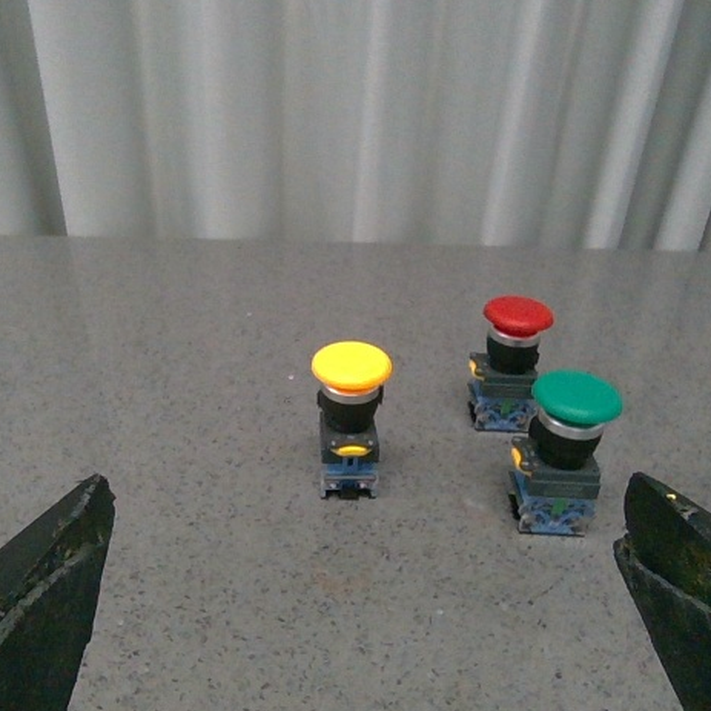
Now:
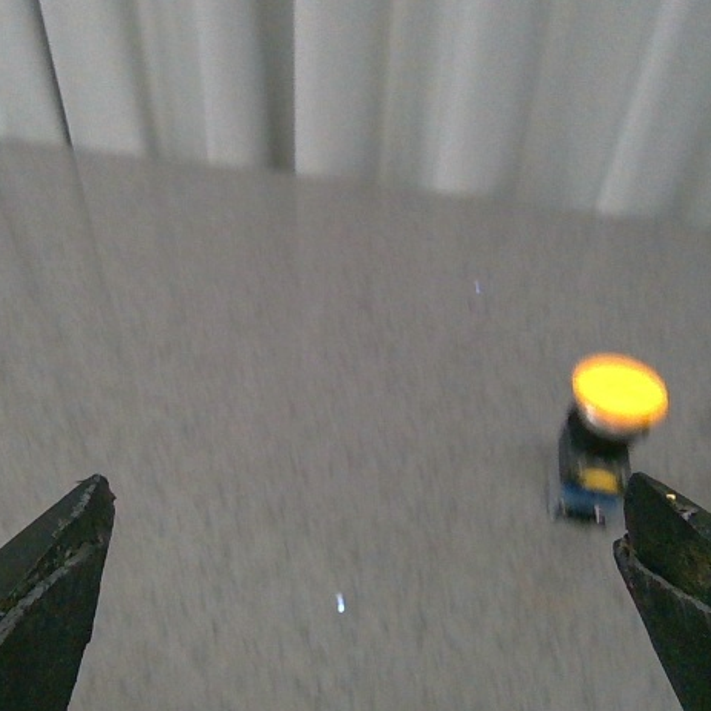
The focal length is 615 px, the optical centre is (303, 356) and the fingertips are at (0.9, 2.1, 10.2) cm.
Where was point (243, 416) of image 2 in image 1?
[11, 469]
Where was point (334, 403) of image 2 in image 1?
[109, 439]
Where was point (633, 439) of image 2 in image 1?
[375, 410]
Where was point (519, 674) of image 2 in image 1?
[304, 649]
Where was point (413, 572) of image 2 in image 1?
[196, 576]
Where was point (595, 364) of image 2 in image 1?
[330, 347]
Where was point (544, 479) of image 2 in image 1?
[315, 467]
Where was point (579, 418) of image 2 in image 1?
[324, 398]
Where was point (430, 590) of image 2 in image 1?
[213, 590]
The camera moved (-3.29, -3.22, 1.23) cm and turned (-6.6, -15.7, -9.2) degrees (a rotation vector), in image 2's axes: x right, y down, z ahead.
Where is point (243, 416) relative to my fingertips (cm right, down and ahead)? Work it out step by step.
Match in image 1: (11, 469)
Lens distortion: small
With the camera's turn undone = (11, 469) rotated by (6.6, 15.7, 9.2) degrees = (192, 360)
Shift in y = 360 - 416 = -56 px
Pixels from centre = 360 - 356 = 4 px
Depth = (focal length · move down - pixels from centre · move ahead) / shift = (615 · (-3.22) - 4 · 1.23) / (-56) = (-1980.3 - 4.92) / (-56) = -1985.22 / (-56) = 35.5 cm
Right of the camera = (x - centre x) · depth / focal length = (243 - 303) · 35.5 / 615 = -3.5 cm
Down from the camera = (y - centre y) · depth / focal length = (416 - 356) · 35.5 / 615 = 3.5 cm
From the fingertips = (right, down, depth) - fingertips = (-3.5, 3.5, 35.5) - (0.9, 2.1, 10.2) = (-4.4, 1.4, 25.3) cm
Would the fingertips close on that exact spot? no
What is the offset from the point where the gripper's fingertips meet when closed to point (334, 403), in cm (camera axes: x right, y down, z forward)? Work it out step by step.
Match in image 1: (109, 439)
Lens distortion: small
With the camera's turn undone = (109, 439) rotated by (6.6, 15.7, 9.2) degrees = (279, 348)
Shift in x = 279 - 334 = -55 px
Pixels from centre = 279 - 303 = -24 px
Depth = (focal length · move right - pixels from centre · move ahead) / shift = (615 · (-3.29) - (-24) · 1.23) / (-55) = (-2023.35 - (-29.52)) / (-55) = -1993.83 / (-55) = 36.3 cm
Right of the camera = (x - centre x) · depth / focal length = (334 - 303) · 36.3 / 615 = 1.8 cm
Down from the camera = (y - centre y) · depth / focal length = (403 - 356) · 36.3 / 615 = 2.8 cm
From the fingertips = (right, down, depth) - fingertips = (1.8, 2.8, 36.3) - (0.9, 2.1, 10.2) = (0.9, 0.7, 26.1) cm
Would the fingertips close on that exact spot? no
